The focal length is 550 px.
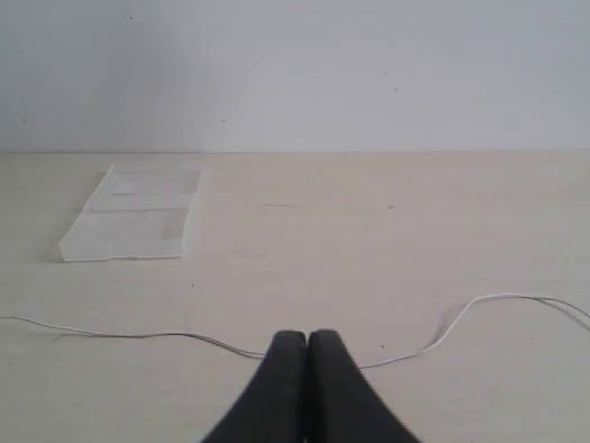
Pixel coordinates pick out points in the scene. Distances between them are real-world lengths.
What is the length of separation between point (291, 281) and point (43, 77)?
428mm

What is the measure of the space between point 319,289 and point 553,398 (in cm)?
19.1

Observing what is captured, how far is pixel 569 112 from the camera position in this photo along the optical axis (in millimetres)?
672

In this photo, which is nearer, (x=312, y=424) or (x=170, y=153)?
(x=312, y=424)

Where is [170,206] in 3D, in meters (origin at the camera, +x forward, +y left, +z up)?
(0.599, 0.134, 0.016)

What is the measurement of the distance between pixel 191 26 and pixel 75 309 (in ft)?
1.15

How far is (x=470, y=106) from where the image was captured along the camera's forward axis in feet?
2.21

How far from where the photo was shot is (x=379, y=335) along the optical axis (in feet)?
1.38

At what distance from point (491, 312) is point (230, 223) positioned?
266 millimetres

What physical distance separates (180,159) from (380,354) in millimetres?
410

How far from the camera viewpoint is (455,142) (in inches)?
27.63

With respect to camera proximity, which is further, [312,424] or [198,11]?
[198,11]

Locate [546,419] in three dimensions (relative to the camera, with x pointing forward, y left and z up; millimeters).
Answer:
(350, -159, -125)

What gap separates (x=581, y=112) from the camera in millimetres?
671

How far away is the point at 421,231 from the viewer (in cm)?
54.8

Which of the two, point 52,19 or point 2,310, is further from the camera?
point 52,19

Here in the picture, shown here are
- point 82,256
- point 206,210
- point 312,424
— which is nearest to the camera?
point 312,424

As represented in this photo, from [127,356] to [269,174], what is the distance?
0.31 meters

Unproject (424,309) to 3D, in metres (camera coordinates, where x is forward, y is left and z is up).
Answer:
(0.444, -0.104, -0.071)

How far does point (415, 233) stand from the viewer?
21.44 inches

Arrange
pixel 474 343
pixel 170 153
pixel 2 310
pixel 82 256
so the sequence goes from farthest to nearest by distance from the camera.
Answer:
pixel 170 153, pixel 82 256, pixel 2 310, pixel 474 343

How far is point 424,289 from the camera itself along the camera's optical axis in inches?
18.39

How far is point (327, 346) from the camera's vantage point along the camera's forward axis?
0.351 feet
